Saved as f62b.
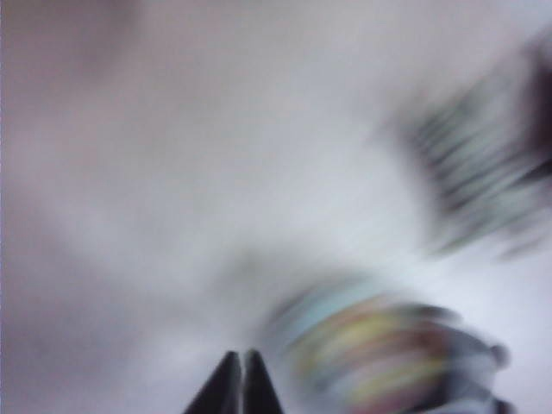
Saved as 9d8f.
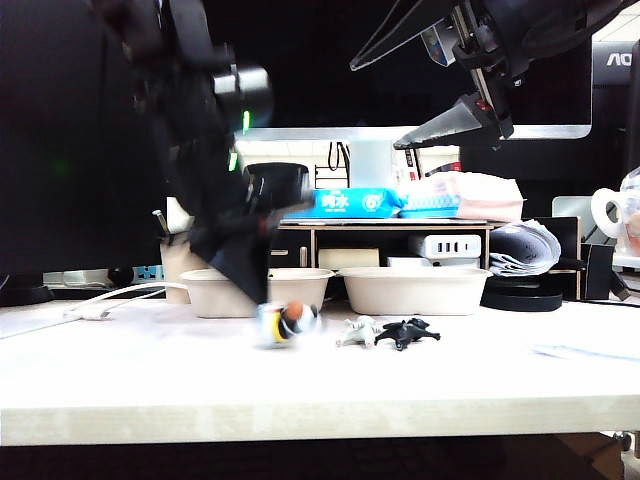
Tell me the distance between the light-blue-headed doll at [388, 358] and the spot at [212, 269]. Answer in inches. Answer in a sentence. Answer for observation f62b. The light-blue-headed doll at [388, 358] and the spot at [212, 269] are 2.4 inches apart.
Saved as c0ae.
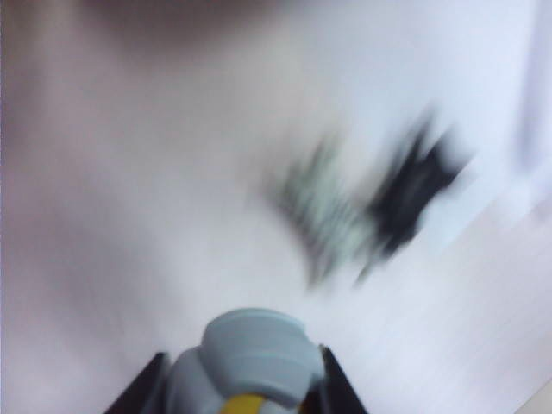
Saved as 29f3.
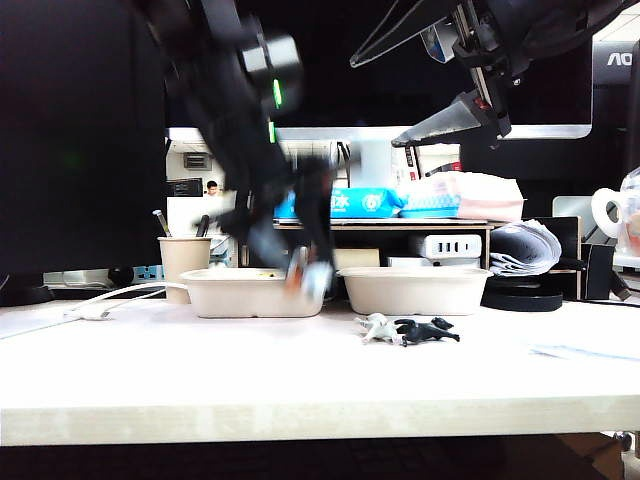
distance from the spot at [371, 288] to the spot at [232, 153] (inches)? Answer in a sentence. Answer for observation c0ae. The Euclidean distance from the spot at [371, 288] to the spot at [232, 153] measures 3.5 inches.
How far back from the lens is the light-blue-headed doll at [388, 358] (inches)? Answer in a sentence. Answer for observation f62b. The distance between the lens and the light-blue-headed doll at [388, 358] is 4.8 inches.
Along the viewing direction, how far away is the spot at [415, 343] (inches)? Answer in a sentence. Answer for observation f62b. From where the picture was taken, the spot at [415, 343] is about 4.8 inches away.
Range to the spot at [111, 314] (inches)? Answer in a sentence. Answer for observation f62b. The distance from the camera to the spot at [111, 314] comes out to 4.7 inches.
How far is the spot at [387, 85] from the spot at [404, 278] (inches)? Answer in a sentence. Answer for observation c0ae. Going straight from the spot at [387, 85] to the spot at [404, 278] covers 3.6 inches.
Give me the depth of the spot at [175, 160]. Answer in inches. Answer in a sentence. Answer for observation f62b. The photo places the spot at [175, 160] at a depth of 4.7 inches.
